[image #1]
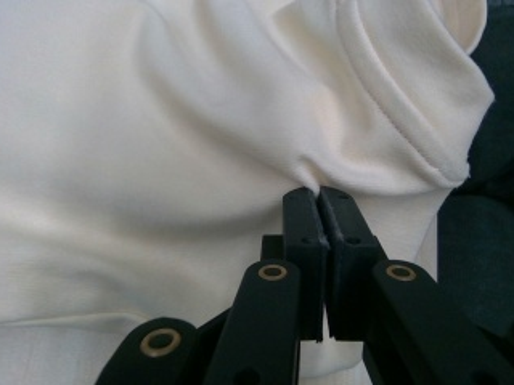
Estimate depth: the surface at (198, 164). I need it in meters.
0.139m

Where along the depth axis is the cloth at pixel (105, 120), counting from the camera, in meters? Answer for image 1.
0.143m

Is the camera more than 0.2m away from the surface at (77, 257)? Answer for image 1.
no

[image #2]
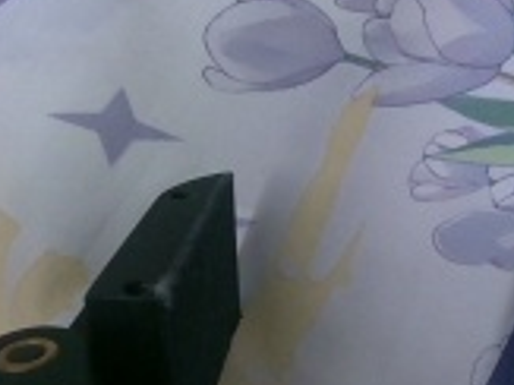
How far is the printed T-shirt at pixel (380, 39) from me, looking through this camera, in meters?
0.114m

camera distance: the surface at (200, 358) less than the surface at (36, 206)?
yes

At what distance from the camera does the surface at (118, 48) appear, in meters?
0.121m

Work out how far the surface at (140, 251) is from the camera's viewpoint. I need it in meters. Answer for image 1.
0.145m

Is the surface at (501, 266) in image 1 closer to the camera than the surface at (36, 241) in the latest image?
no

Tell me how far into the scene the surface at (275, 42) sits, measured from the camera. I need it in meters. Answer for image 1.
0.131m

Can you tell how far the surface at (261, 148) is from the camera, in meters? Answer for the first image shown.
0.132m

